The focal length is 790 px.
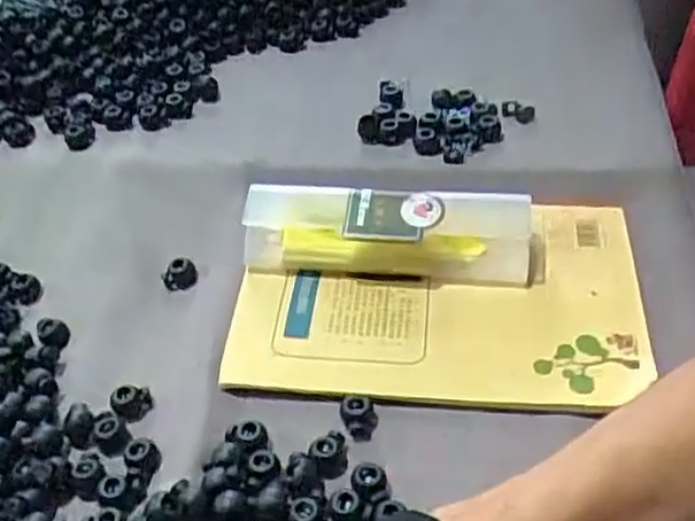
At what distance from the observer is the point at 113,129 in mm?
543

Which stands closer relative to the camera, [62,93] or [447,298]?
[447,298]

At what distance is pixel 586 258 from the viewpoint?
1.416 feet

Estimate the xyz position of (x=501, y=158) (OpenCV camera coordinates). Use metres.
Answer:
(0.098, -0.064, 0.503)

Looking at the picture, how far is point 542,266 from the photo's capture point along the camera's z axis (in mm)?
425

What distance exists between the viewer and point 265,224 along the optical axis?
0.429 meters

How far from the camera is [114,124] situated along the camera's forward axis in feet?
1.782

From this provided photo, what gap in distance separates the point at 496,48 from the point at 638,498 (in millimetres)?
586

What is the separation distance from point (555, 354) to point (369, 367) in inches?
3.60

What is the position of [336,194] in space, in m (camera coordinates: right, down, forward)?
(-0.006, -0.036, 0.430)

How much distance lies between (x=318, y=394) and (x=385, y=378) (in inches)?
1.31

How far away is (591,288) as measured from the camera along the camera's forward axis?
41.8 centimetres

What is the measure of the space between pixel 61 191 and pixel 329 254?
0.642ft

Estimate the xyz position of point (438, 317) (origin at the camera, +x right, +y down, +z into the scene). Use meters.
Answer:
(0.047, 0.029, 0.408)

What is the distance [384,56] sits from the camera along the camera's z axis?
0.656 m

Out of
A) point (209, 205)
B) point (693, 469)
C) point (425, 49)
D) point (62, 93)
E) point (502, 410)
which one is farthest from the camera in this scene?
point (425, 49)

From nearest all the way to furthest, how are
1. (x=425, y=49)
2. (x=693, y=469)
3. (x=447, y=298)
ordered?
(x=693, y=469) → (x=447, y=298) → (x=425, y=49)

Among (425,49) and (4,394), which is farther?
(425,49)

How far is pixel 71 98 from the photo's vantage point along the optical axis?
0.557 meters

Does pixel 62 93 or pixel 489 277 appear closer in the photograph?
pixel 489 277

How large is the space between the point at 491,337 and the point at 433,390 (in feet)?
0.144

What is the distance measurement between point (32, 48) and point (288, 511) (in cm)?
42.5

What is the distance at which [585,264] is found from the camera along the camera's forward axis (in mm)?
429
